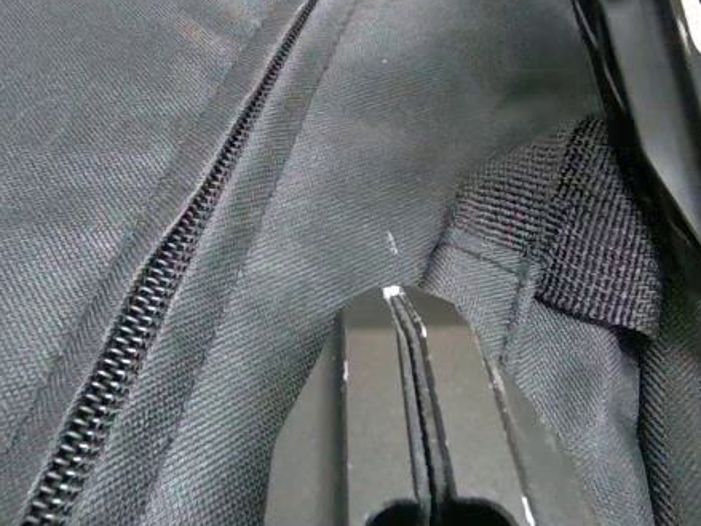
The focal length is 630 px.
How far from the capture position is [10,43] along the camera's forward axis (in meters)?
0.14

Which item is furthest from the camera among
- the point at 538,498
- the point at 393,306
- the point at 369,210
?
the point at 369,210

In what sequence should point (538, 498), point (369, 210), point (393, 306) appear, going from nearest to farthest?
point (538, 498), point (393, 306), point (369, 210)

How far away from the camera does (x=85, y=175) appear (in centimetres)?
11.2

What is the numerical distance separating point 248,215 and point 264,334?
0.079 ft

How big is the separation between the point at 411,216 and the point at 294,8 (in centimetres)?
6.7

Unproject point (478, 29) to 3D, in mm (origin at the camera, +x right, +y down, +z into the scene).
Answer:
(32, -58, 156)

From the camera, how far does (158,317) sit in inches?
3.72

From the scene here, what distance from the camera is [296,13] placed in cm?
15.1

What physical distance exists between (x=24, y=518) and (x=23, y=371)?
21mm

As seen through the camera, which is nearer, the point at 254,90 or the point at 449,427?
the point at 449,427

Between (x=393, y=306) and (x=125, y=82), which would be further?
(x=125, y=82)

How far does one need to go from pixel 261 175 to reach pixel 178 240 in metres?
0.02

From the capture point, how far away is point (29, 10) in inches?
5.58

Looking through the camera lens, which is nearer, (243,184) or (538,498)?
(538,498)

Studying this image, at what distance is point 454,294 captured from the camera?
0.366 ft

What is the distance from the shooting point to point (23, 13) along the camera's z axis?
5.56 inches

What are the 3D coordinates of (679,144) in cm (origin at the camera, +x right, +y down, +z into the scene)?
(6.6, -2.4, 12.6)

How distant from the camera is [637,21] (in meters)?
0.13

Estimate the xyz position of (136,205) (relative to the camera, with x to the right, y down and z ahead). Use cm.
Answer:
(-3.7, -1.0, 10.8)

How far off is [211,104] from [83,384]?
6.5 cm

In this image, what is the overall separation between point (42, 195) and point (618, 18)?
118mm

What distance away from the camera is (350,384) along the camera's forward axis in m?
0.07
